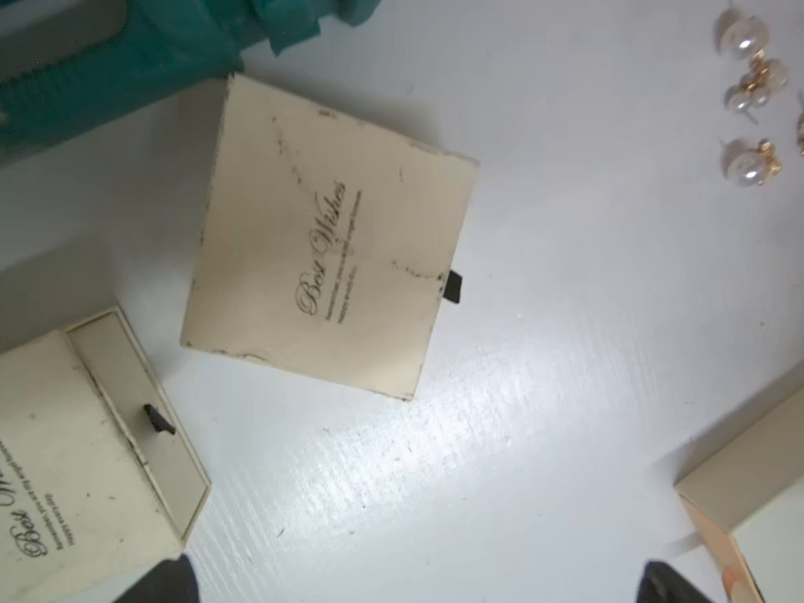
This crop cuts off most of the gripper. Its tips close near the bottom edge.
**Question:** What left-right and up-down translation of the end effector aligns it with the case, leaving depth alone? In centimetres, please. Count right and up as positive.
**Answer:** [-2.6, 4.7]

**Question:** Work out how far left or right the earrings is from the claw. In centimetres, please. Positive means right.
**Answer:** 13.6

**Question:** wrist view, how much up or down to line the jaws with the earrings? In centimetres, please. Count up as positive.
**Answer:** 8.1

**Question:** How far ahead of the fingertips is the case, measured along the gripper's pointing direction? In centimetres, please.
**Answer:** 7.4

